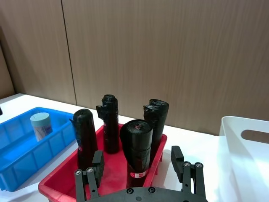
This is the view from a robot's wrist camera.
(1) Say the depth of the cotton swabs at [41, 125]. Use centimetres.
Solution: around 46.0 centimetres
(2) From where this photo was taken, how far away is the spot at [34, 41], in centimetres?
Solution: around 70.2 centimetres
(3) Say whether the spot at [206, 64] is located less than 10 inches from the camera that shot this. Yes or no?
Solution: no
